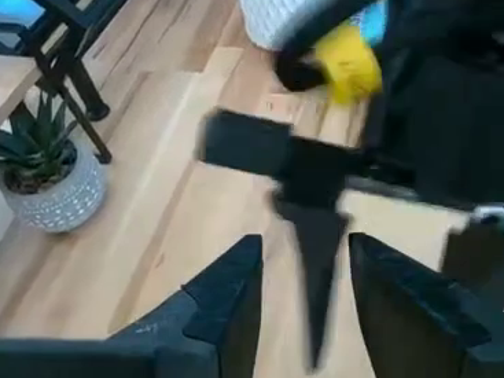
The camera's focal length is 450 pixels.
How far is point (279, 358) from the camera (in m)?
0.368
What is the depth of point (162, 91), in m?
0.583
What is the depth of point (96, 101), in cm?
55.2
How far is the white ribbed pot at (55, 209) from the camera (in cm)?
43.2
